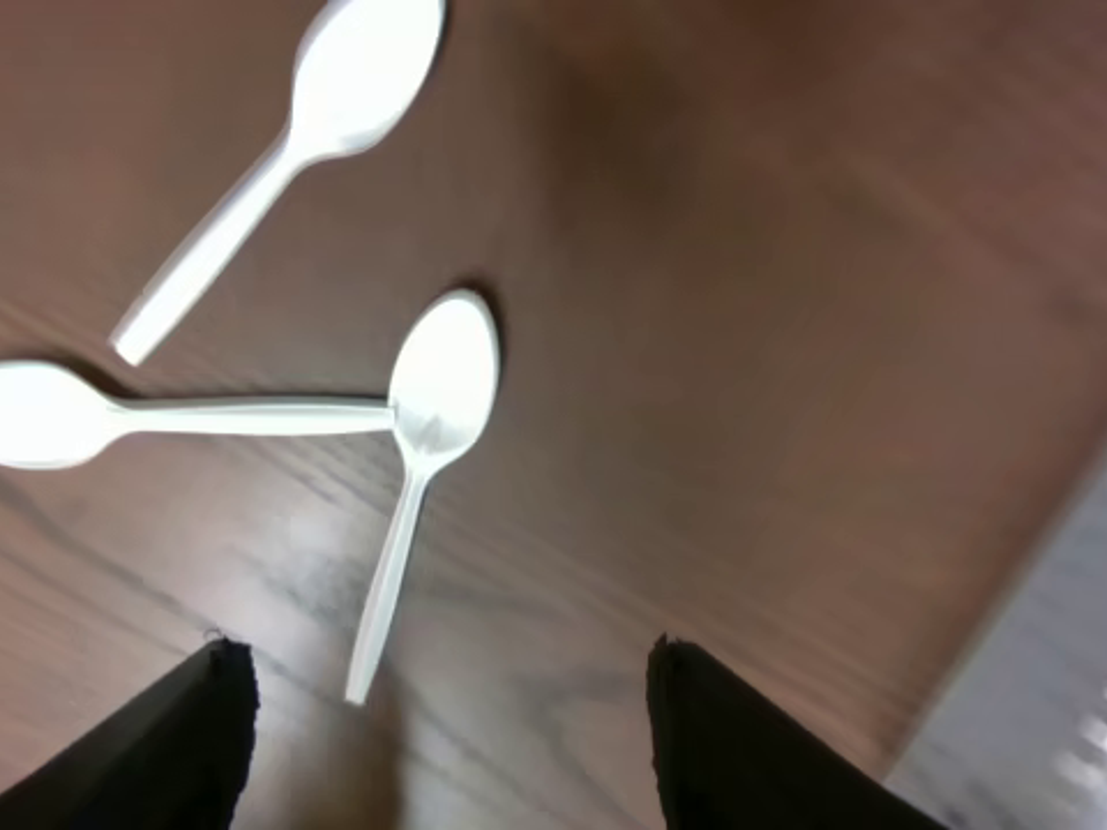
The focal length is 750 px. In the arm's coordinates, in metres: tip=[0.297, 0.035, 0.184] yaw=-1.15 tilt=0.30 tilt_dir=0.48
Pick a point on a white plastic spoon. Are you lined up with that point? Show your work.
White plastic spoon: at (19, 413)
Spot straight below the gripper: (451, 433)
Error right in the image: about -0.165 m
Error up in the image: about 0.005 m
Image right, in the arm's axes = (cos(yaw), sin(yaw)) = (cos(-1.15), sin(-1.15)) = (0.408, -0.913)
Image up, in the arm's axes = (-sin(yaw), cos(yaw)) = (0.913, 0.408)
Move = error right * image right + error up * image up = -0.165 * (0.408, -0.913) + 0.005 * (0.913, 0.408) = (-0.063, 0.153) m
New position = tip + move = (0.297, 0.035) + (-0.063, 0.153) = (0.234, 0.188) m
Length of the move = sqrt((-0.063)^2 + 0.153^2) = 0.165 m
Lined up (within 0.02 m)? 0.165 >= 0.02, so no
